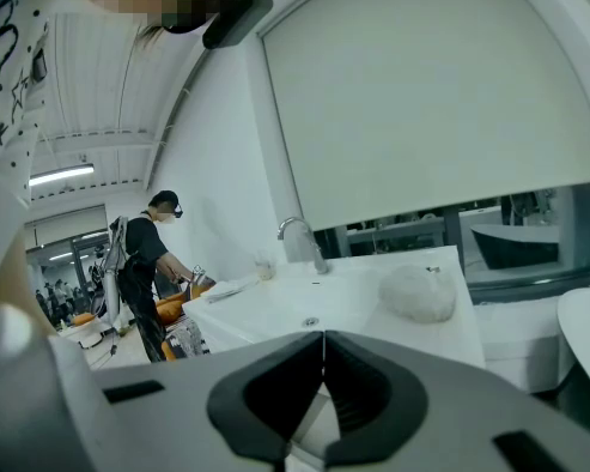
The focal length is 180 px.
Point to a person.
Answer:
(145,277)

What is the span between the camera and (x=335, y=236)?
1.302 metres

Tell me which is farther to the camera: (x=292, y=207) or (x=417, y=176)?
(x=292, y=207)

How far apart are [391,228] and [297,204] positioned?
2.483 ft

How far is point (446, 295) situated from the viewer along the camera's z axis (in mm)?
258

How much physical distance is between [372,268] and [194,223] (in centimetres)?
173.4

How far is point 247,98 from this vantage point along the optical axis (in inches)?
36.72

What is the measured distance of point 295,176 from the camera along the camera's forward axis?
1.039 meters

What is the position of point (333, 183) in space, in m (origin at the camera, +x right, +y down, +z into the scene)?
(0.192, -0.269, 0.888)

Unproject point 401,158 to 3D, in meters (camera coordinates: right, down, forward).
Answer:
(0.440, -0.333, 0.642)

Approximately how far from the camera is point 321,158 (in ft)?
2.953

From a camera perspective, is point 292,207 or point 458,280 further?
point 292,207

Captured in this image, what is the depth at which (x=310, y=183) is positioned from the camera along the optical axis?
98.0 centimetres

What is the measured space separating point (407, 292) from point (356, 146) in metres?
0.705

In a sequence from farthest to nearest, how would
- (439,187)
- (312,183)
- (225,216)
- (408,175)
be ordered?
1. (225,216)
2. (312,183)
3. (408,175)
4. (439,187)

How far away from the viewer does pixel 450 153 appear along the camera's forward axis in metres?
0.506

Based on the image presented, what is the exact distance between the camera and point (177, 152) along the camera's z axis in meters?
1.825

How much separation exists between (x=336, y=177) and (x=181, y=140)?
6.012ft
